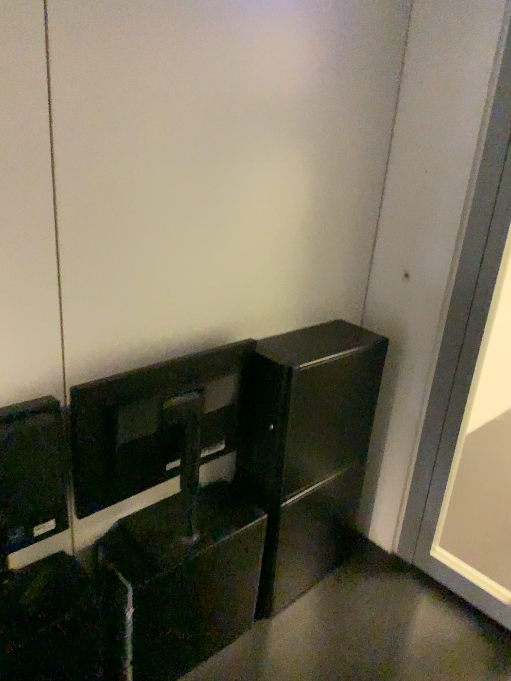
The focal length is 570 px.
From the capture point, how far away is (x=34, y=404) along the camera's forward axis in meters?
1.29

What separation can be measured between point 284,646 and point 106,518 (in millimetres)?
724

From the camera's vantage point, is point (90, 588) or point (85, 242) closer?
point (85, 242)

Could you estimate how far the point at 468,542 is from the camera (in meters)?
2.33

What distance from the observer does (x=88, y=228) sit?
1255 millimetres

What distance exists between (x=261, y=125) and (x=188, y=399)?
0.74 meters

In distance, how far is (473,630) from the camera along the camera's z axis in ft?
6.29

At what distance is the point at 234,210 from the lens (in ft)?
4.97

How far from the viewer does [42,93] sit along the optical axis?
110cm

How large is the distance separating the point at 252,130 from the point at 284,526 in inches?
47.4

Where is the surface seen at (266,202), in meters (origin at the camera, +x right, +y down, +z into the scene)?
(0.03, -0.37, 1.58)

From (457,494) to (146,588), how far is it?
170cm

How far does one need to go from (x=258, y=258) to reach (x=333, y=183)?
1.15ft

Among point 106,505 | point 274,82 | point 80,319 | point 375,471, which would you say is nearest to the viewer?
point 80,319

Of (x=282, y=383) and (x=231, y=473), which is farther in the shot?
(x=231, y=473)

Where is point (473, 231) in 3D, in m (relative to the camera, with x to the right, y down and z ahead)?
(0.67, -0.31, 1.72)

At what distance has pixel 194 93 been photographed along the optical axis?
1.32 meters

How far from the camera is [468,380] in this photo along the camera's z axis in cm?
186

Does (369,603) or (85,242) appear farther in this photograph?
(369,603)

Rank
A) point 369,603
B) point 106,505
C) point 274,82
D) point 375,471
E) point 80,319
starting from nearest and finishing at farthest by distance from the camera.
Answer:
point 80,319
point 274,82
point 106,505
point 369,603
point 375,471

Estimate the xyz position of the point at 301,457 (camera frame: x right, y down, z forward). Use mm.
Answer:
(142, 383, 1742)

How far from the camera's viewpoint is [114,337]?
1.40 m

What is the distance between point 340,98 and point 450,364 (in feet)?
3.03
